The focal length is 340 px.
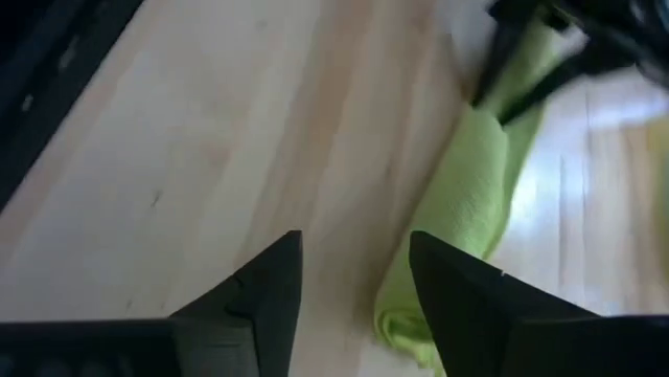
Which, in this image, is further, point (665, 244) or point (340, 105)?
point (665, 244)

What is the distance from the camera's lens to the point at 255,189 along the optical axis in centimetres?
14.2

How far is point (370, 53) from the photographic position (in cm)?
19.5

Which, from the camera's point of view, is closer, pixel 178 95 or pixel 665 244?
pixel 178 95

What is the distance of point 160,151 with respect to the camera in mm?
125

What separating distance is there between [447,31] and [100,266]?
24.7cm

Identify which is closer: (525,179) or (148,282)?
(148,282)

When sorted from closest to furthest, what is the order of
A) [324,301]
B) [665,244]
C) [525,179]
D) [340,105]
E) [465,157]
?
[324,301], [340,105], [465,157], [525,179], [665,244]

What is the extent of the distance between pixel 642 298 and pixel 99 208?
0.468 meters

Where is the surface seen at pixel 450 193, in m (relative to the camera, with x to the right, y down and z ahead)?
(0.068, 0.004, 0.198)

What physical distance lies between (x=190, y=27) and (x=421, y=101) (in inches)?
5.33

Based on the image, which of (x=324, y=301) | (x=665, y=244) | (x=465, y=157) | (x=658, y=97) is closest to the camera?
(x=324, y=301)

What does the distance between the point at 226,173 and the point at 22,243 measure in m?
0.065

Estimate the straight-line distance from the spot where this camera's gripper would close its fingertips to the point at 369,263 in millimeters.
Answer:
60

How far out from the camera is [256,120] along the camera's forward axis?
0.148 m

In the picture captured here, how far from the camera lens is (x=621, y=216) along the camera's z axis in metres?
0.356

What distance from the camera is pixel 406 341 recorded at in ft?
0.519

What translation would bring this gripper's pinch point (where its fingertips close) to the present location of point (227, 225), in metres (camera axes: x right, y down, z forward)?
(-0.052, -0.003, 0.024)

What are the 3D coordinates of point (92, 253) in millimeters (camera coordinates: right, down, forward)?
(-77, 22, 108)

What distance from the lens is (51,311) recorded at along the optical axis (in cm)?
10.0

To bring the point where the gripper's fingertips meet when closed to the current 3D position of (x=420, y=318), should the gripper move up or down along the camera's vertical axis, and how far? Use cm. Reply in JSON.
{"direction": "down", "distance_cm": 4.3}

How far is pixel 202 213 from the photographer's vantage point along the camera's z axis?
0.129 meters

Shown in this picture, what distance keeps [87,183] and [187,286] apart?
0.156ft

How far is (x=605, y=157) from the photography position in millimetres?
364

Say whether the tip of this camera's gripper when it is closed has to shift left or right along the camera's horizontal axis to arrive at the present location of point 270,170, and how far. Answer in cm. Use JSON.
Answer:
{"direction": "left", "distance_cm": 3.7}

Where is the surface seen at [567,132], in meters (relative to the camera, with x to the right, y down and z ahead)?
(0.224, -0.051, 0.322)

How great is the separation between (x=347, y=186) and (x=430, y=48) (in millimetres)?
124
